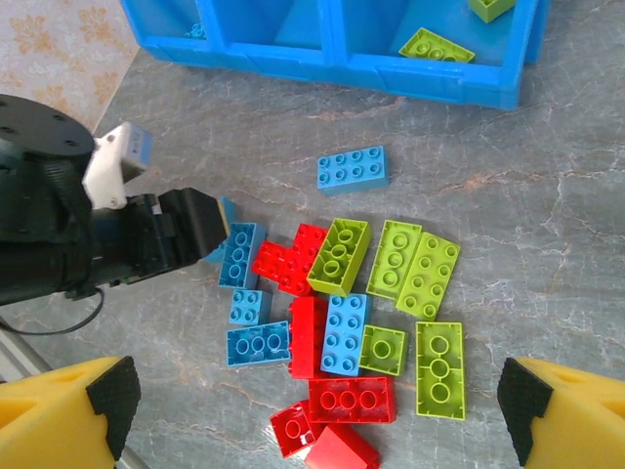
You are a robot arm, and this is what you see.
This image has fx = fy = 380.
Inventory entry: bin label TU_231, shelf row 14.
- Robot self-check: advance 600 mm in gripper direction; still short of the tray located at (332, 68)? Answer yes or no.
- no
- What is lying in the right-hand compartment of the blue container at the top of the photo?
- Green toy building bricks are lying in it.
- What horizontal-and-vertical displacement aligns the gripper with the tray located at (332, 68)? Reply in plain English.
- Approximately 14 mm to the right and 54 mm up.
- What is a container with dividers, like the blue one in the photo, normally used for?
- It is normally used for sorting and storing small items.
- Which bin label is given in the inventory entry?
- The bin label is TU_231.
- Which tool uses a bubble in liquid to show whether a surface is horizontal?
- A spirit level
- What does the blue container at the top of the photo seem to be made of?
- It seems to be made of plastic.
